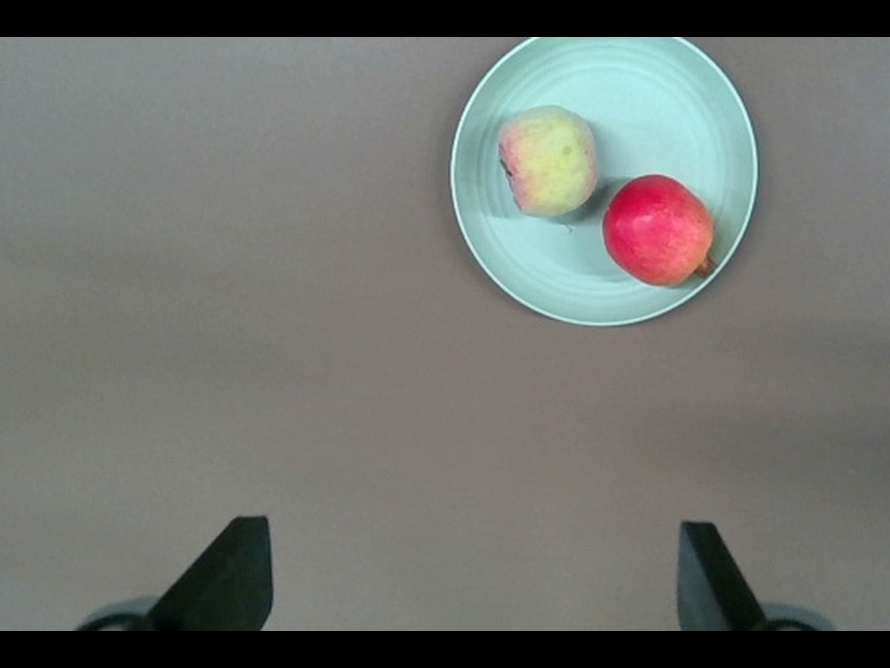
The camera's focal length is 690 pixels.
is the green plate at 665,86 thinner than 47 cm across Yes
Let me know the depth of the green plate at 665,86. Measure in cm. 51.4 cm
